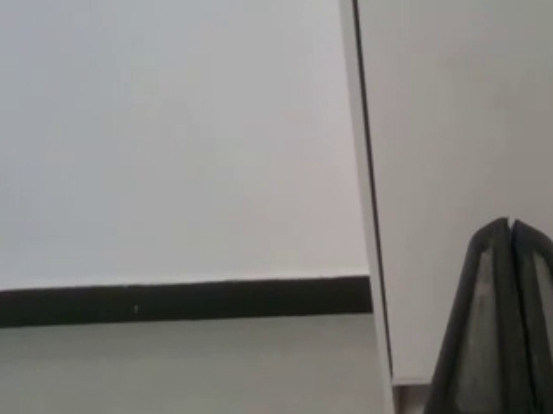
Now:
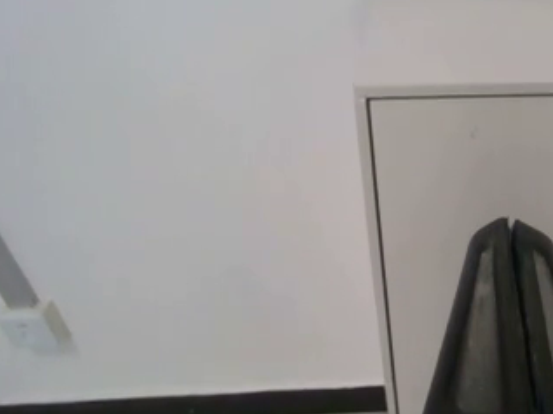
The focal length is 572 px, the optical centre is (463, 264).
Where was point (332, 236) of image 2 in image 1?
[298, 47]
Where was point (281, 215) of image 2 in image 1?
[231, 11]
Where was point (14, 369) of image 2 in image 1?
out of view
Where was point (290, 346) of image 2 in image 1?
[252, 217]
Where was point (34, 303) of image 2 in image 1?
out of view
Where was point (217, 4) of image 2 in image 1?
out of view
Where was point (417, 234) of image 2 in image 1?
out of view
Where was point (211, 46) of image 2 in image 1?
out of view
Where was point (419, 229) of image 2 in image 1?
out of view
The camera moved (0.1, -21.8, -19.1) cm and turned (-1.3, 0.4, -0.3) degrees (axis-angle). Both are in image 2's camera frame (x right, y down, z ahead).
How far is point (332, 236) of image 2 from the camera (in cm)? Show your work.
Match in image 1: (298, 47)
Lens distortion: small
With the camera's turn undone = (298, 47) rotated by (1.3, -0.4, 0.3) degrees = (293, 31)
Disparity in y = 31 - 236 = -205 px
Pixels from centre = 31 - 264 = -233 px
Depth = (focal length · move down - pixels from centre · move ahead) / disparity = (572 · (-21.8) - (-233) · (-19.1)) / (-205) = (-12469.6 - 4450.3) / (-205) = -16919.9 / (-205) = 82.5 cm
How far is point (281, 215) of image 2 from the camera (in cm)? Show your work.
Match in image 1: (231, 11)
Lens distortion: small
With the camera's turn undone = (231, 11) rotated by (1.3, -0.4, 0.3) degrees = (225, -7)
Disparity in y = -7 - 215 = -222 px
Pixels from centre = -7 - 264 = -271 px
Depth = (focal length · move down - pixels from centre · move ahead) / disparity = (572 · (-21.8) - (-271) · (-19.1)) / (-222) = (-12469.6 - 5176.1) / (-222) = -17645.7 / (-222) = 79.5 cm
